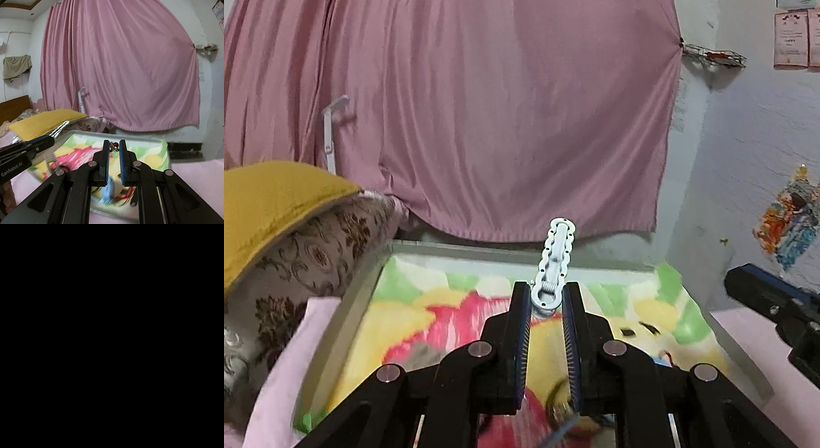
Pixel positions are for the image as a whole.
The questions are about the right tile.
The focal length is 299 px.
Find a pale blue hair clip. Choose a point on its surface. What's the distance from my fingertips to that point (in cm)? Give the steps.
Where the fingertips would meet: at (544, 294), depth ≈ 13.1 cm
Pale blue hair clip: at (556, 261), depth ≈ 14.5 cm
Forward = object depth - fingertip depth = 14.5 - 13.1 = 1.4 cm
Right of the fingertips ≈ 0.6 cm
Down from the fingertips ≈ -1.2 cm
Straight-line distance = √(forward² + right² + down²) = √(1.4² + 0.6² + (-1.2)²) = 1.9 cm
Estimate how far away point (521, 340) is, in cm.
8.3
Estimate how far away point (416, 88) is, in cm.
106.5
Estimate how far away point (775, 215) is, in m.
0.92
